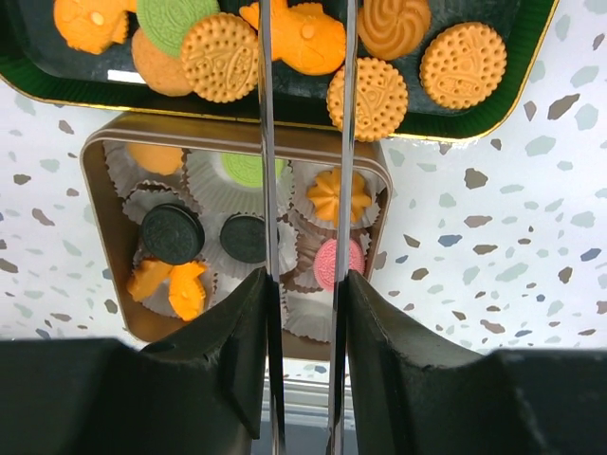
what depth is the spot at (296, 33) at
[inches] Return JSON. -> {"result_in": 8.1}
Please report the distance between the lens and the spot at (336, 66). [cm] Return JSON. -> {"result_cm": 21.5}
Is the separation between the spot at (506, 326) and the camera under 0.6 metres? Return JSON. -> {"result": true}
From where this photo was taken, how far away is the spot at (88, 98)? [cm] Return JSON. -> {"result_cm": 23.1}
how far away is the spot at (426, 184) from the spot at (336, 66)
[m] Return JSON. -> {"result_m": 0.113}
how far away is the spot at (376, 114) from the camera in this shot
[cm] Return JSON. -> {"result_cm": 21.9}
